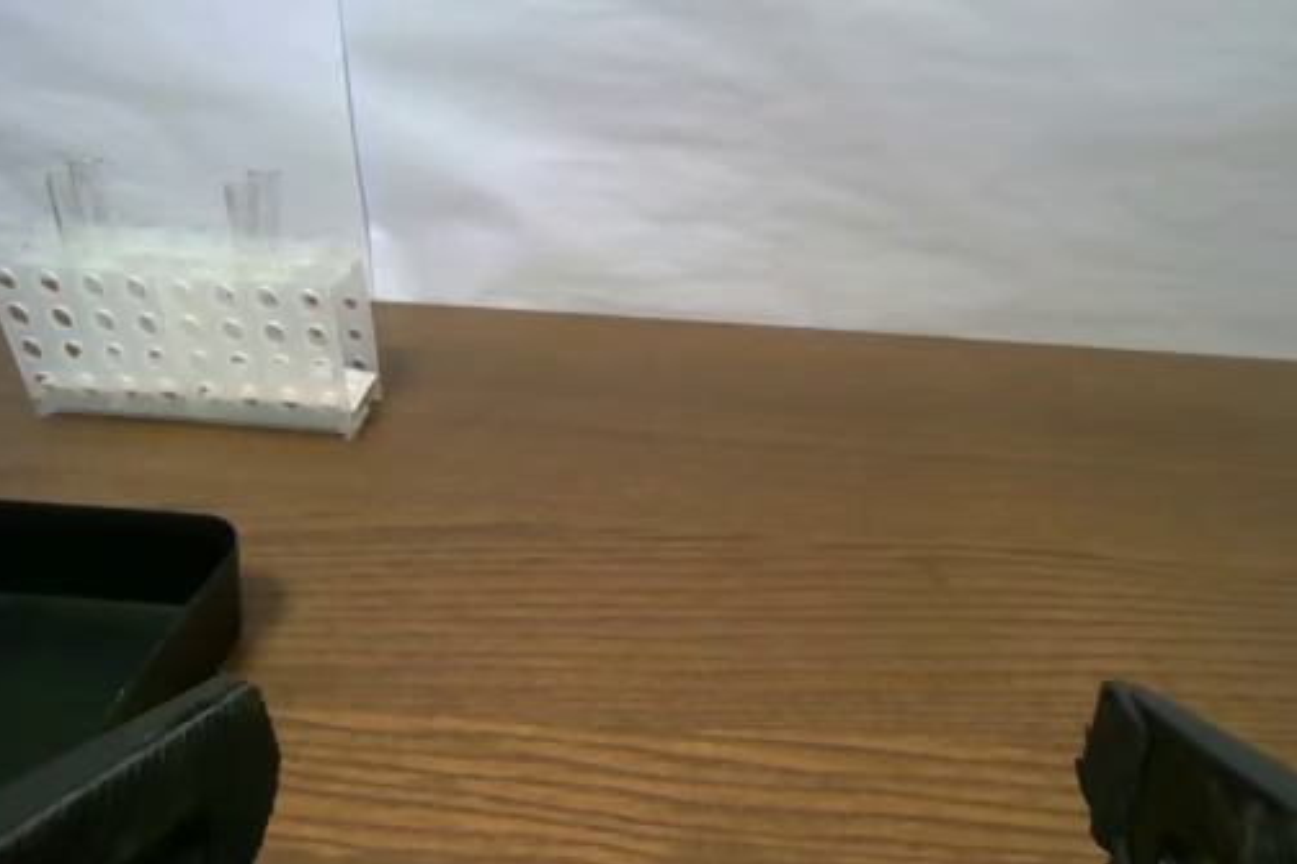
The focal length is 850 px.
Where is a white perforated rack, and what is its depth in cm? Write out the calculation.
Position in the image: (168, 323)
Endpoints: (174, 417), (187, 232)
Span in the image = √((187 − 174)² + (417 − 232)²) = 185 px
Real span ≈ 10.2 cm
Distance from the camera = focal length × real span / span in the image = 850 × 10.2 / 185 = 46.9 cm
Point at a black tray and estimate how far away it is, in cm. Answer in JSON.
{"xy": [47, 615], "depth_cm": 33.6}
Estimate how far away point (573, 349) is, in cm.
58.3
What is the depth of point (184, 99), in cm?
55.6
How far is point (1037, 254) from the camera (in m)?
0.610
